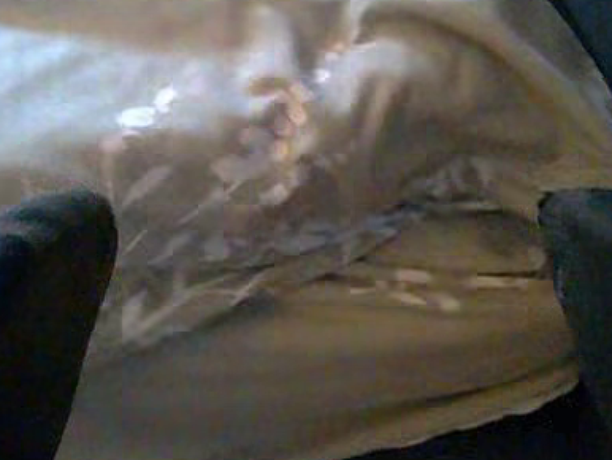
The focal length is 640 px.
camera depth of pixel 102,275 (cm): 10
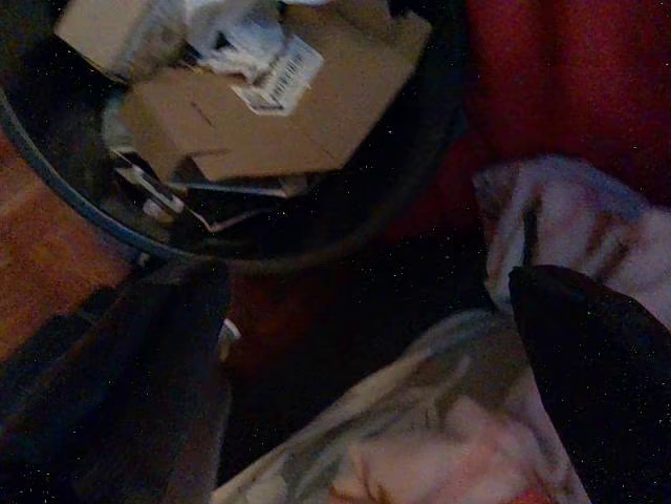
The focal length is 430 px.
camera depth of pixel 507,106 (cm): 30
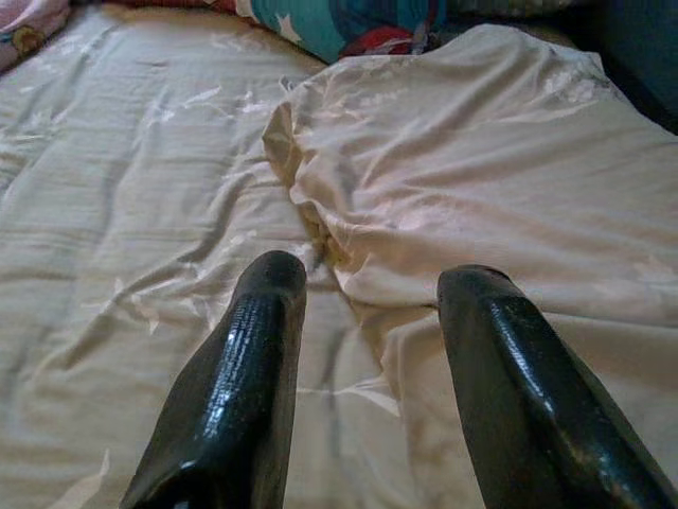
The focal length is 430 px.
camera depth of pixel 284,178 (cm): 55
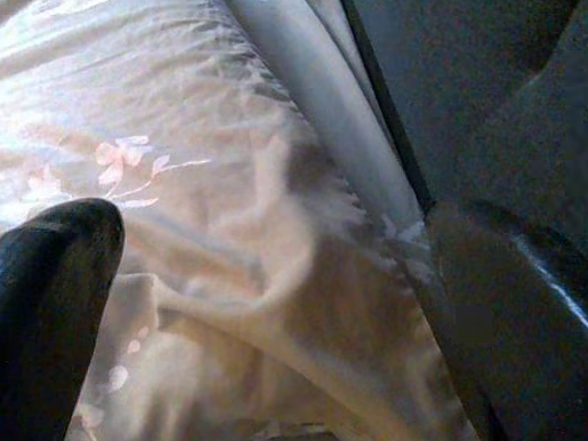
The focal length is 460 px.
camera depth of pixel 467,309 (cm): 9
